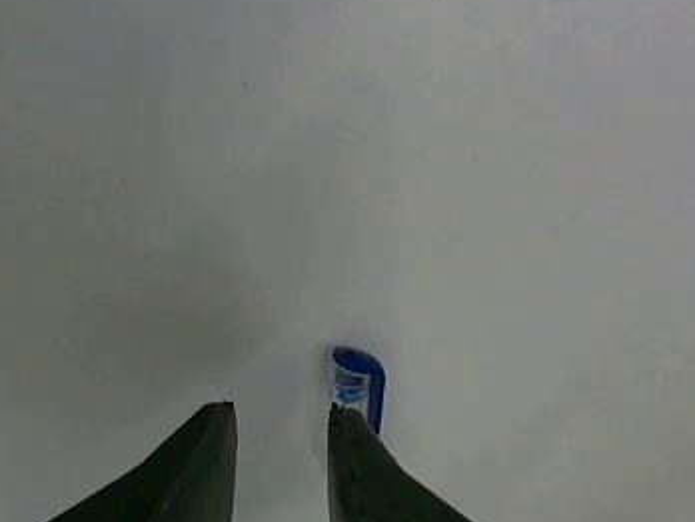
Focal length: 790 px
deeper object, pixel (56, 413) vs pixel (334, 41) - Pixel (56, 413)
pixel (76, 323) z-depth - 0.16 m
pixel (510, 511) depth estimate - 0.21 m
depth to pixel (366, 199) - 0.15 m
